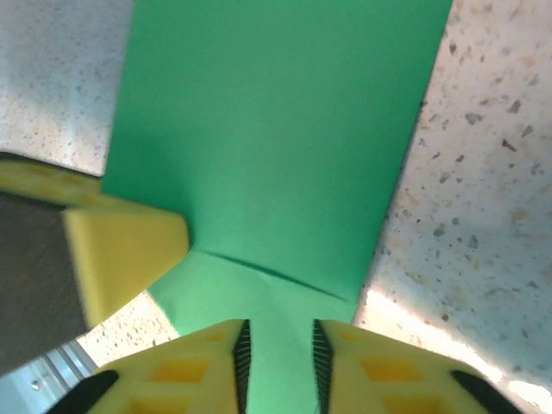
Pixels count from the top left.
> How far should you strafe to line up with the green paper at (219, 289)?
Should be 0.023 metres left.
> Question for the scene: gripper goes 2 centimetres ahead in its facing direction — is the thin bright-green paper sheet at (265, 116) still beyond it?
Yes.
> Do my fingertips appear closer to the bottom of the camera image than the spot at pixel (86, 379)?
No.
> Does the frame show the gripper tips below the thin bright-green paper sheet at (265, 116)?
Yes.
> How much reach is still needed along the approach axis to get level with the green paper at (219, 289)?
Roughly 0.032 metres ahead of the tips.
